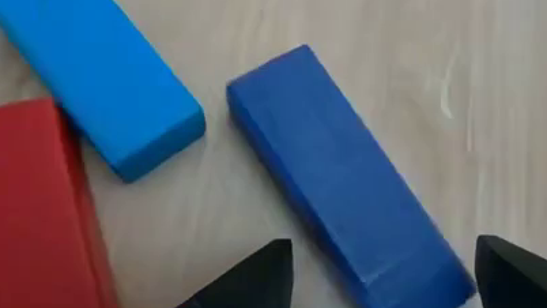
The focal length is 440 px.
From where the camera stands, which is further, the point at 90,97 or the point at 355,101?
the point at 355,101

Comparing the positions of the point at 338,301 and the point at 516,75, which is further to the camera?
the point at 516,75

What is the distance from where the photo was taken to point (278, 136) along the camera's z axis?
0.343 ft

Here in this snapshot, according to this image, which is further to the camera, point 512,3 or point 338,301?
point 512,3

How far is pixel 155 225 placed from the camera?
0.110 metres

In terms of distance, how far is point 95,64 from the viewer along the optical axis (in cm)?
10.7

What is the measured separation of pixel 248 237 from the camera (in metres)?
0.110

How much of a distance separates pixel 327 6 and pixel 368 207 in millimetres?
68

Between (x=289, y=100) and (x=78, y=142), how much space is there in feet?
0.170

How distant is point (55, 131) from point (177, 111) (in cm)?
2.5

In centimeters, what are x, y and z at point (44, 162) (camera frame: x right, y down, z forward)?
(-4.7, 0.2, 9.9)

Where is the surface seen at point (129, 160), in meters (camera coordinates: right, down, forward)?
(-0.031, 0.002, 0.103)

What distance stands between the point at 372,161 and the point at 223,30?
2.28 inches

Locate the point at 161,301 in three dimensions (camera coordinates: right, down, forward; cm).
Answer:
(-2.6, 3.4, 10.4)

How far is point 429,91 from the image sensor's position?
129mm

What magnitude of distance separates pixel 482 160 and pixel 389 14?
0.053 metres

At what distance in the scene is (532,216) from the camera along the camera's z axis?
0.118 metres

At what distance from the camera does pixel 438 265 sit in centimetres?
9.6

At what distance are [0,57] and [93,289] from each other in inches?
2.62

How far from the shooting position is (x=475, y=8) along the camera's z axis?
141 mm

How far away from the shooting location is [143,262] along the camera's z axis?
0.107 metres
